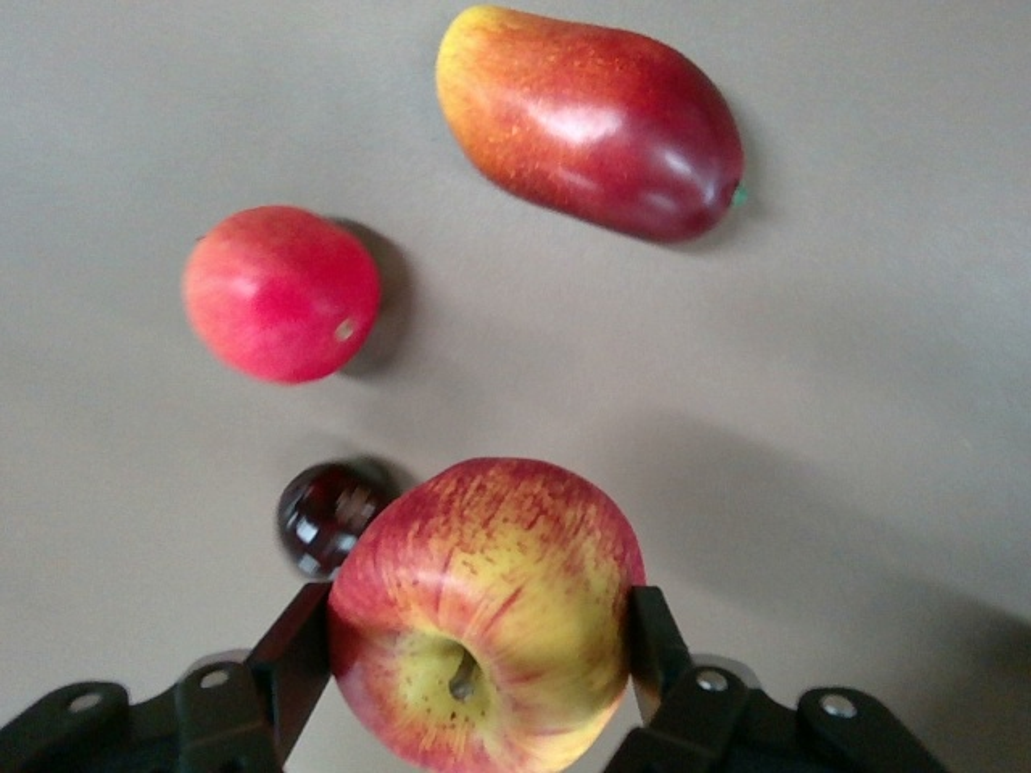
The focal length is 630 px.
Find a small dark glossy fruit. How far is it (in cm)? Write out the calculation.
Position in the image: (326, 516)
Edge pixels: (290, 554), (360, 466)
Size in pixels = sqrt((360 - 290)^2 + (554 - 466)^2) = 112 px
True size ≈ 5.1 cm
Depth = focal length * true size / size in pixels = 630 * 5.1 / 112 = 28.7 cm
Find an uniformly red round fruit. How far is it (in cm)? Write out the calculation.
Position in the image: (282, 293)
Edge pixels: (193, 251), (366, 337)
Size in pixels = sqrt((366 - 193)^2 + (337 - 251)^2) = 193 px
True size ≈ 7.7 cm
Depth = focal length * true size / size in pixels = 630 * 7.7 / 193 = 25.1 cm
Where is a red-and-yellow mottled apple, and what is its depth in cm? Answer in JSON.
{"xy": [485, 622], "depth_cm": 12.1}
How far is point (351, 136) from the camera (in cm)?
28.9
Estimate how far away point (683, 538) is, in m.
0.287
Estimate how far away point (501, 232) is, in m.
0.279
